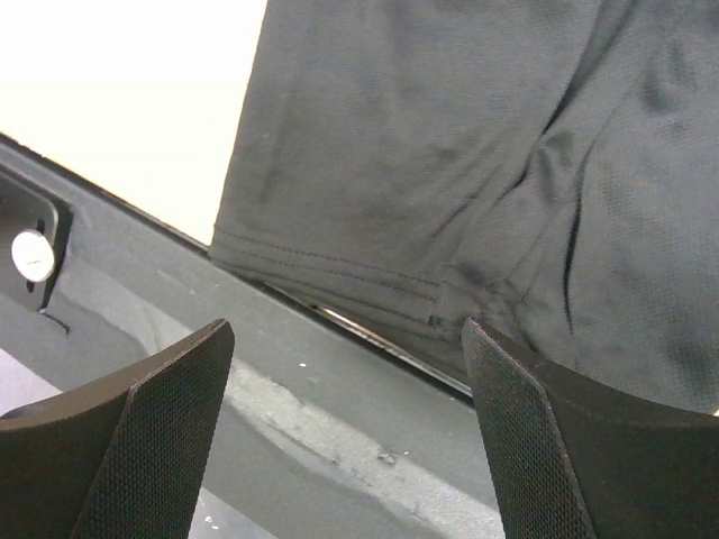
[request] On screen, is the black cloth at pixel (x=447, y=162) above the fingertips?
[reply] Yes.
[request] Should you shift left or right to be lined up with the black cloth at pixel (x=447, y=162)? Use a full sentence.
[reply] To bring the tool in line with the black cloth at pixel (x=447, y=162), nudge it right.
